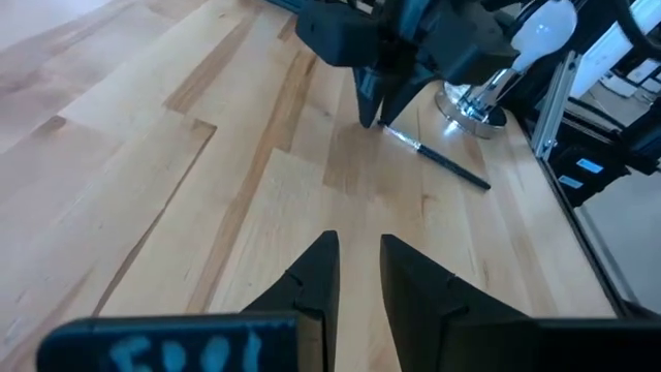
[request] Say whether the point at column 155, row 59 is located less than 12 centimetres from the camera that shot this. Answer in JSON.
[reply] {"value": false}
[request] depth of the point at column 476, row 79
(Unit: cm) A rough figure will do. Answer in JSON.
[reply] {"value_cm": 23}
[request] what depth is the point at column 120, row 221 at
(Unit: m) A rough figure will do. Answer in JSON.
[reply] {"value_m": 0.18}
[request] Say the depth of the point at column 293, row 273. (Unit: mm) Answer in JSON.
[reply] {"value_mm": 75}
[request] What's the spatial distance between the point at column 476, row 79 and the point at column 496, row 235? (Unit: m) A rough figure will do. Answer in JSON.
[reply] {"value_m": 0.14}
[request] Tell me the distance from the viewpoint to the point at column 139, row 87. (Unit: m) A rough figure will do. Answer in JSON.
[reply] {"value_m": 0.25}
